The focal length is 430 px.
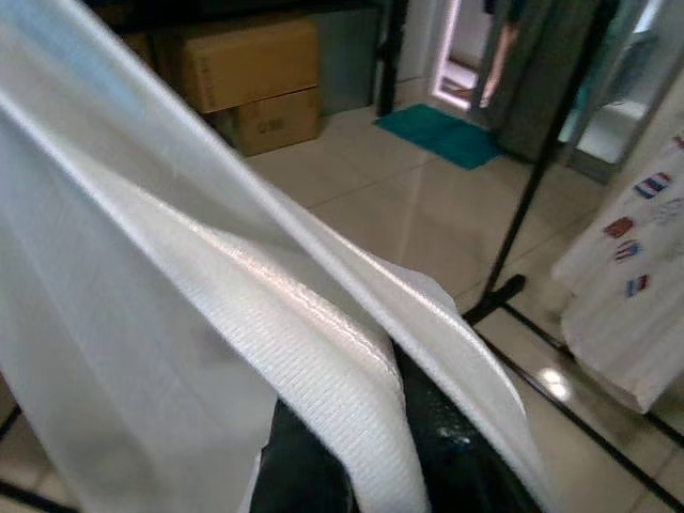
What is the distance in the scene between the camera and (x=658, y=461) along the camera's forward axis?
2.771 feet

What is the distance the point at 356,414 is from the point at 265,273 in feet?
0.091

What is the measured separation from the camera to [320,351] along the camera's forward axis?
0.065 metres

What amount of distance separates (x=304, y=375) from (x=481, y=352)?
4.9cm

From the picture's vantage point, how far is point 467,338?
0.304ft

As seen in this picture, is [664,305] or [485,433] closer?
[485,433]

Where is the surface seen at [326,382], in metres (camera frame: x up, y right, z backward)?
(-0.019, -0.003, -0.062)

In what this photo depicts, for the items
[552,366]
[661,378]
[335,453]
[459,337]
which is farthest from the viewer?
[552,366]

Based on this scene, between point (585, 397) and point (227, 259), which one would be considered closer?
point (227, 259)

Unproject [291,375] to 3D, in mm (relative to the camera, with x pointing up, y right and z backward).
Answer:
(-18, -8, -62)

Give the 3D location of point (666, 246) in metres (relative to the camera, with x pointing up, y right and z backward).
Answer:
(0.009, 0.539, -0.707)

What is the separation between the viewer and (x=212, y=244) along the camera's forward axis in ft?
0.240

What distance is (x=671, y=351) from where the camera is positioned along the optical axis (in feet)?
2.202

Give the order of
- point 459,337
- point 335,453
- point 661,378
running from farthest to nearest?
point 661,378 > point 459,337 > point 335,453

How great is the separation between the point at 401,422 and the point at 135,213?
0.057m

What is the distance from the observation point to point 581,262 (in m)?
0.837

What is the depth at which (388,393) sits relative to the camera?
6.5 centimetres

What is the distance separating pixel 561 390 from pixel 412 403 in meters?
1.035

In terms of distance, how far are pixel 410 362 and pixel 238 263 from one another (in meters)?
0.034

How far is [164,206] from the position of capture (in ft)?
0.247

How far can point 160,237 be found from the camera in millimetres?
73

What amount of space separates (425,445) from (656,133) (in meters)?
1.261

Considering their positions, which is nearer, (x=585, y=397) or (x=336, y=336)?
(x=336, y=336)
